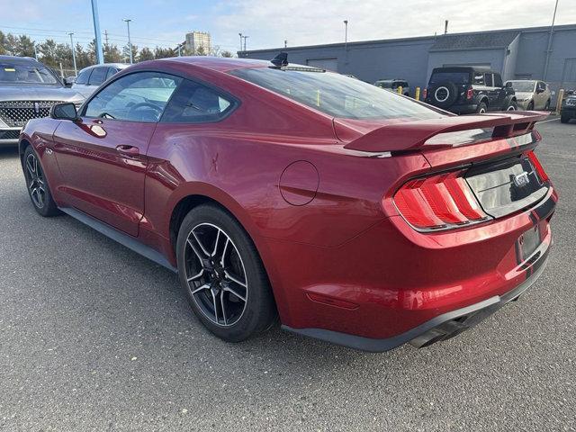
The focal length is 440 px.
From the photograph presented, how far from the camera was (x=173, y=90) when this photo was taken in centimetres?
282

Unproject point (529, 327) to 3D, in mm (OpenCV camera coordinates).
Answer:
(1422, 654, 2572)

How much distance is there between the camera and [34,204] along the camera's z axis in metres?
4.73

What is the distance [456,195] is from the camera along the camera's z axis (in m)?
1.81

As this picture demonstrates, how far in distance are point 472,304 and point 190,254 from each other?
1.54 metres

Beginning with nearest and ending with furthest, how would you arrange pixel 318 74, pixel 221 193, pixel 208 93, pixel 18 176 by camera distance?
pixel 221 193 < pixel 208 93 < pixel 318 74 < pixel 18 176

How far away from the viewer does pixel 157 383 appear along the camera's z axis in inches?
83.2

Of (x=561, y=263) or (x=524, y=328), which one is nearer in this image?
(x=524, y=328)

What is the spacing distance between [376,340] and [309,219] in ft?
1.96

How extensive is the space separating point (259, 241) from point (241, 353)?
0.69m

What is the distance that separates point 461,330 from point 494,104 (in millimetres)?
17090

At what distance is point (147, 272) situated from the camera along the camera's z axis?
3.35m

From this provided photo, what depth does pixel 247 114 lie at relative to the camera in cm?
232

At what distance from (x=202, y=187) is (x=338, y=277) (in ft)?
2.94

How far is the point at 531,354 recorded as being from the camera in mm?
2324

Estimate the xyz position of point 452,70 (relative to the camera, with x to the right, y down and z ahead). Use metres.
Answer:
(6.04, -5.35, 16.08)

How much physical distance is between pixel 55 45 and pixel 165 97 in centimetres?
7698

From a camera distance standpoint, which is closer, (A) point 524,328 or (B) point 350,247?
(B) point 350,247

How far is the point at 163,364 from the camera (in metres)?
2.25

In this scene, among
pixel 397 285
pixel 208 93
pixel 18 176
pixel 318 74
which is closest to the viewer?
pixel 397 285

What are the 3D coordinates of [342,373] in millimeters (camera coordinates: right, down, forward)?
(274, 794, 2197)

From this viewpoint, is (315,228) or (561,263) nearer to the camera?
(315,228)

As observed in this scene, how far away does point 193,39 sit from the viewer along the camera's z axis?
77.2 metres
